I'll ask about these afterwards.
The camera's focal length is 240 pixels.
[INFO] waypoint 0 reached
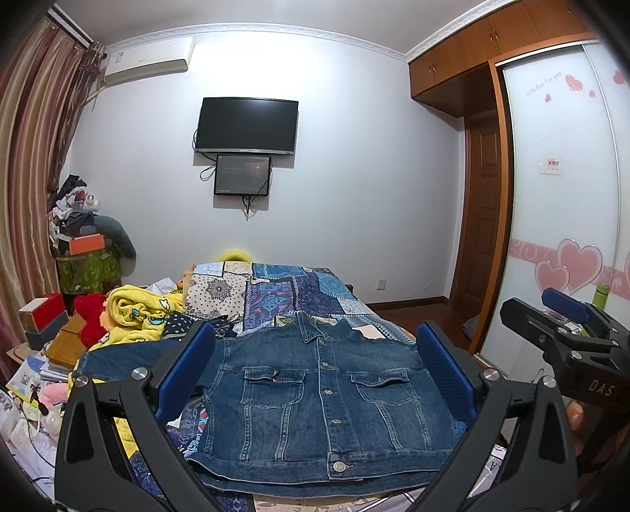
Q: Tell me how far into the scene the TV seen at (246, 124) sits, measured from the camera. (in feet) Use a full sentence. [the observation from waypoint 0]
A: The TV seen at (246, 124) lies at roughly 5.0 feet from the camera.
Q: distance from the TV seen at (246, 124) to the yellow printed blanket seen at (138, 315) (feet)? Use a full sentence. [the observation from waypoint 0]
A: A string stretched from the TV seen at (246, 124) to the yellow printed blanket seen at (138, 315) would measure 4.9 feet.
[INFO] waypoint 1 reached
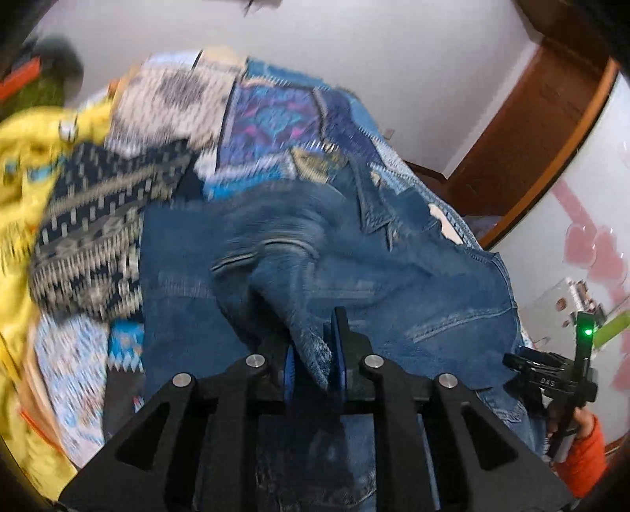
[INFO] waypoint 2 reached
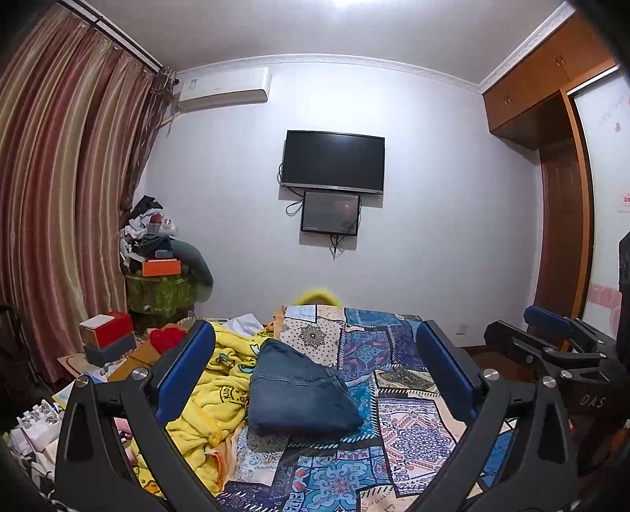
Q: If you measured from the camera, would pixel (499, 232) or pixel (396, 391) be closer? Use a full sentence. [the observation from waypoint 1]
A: Comparing pixel (499, 232) with pixel (396, 391), the nearer to the camera is pixel (396, 391).
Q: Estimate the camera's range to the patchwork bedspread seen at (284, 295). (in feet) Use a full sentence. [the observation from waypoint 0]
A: The distance between the camera and the patchwork bedspread seen at (284, 295) comes out to 3.0 feet.
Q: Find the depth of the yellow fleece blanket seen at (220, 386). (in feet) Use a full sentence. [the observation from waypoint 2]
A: The yellow fleece blanket seen at (220, 386) is at a depth of 1.7 feet.
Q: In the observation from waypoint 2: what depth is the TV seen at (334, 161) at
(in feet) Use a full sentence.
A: Seen from the camera, the TV seen at (334, 161) lies at a depth of 5.4 feet.
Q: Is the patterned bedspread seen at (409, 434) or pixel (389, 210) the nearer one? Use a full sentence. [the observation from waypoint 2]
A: Of the patterned bedspread seen at (409, 434) and pixel (389, 210), the shallower in depth is the patterned bedspread seen at (409, 434).
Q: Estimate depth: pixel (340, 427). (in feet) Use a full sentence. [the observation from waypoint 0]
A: Relative to the camera, pixel (340, 427) sits at a depth of 1.0 feet.
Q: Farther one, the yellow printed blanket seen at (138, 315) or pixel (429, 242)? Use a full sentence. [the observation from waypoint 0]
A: Between the yellow printed blanket seen at (138, 315) and pixel (429, 242), the one lying at greater depth is pixel (429, 242).
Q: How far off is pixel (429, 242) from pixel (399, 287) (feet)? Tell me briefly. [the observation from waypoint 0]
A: Between pixel (399, 287) and pixel (429, 242), the distance is 1.8 feet.
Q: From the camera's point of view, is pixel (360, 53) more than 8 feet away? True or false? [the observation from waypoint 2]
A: False.
